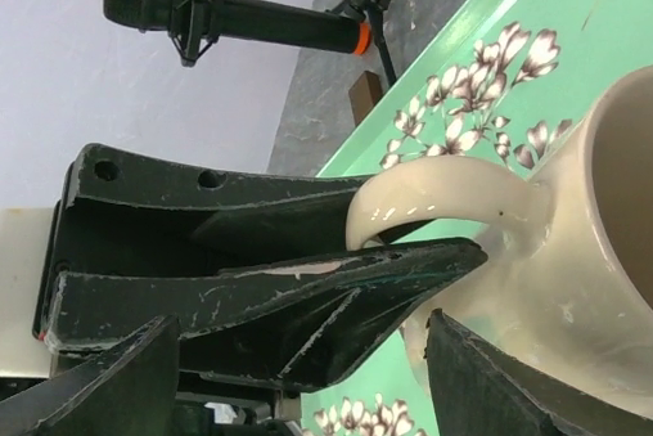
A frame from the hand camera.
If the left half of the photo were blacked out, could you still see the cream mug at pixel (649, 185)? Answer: yes
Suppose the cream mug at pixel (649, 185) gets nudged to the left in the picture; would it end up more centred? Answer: yes
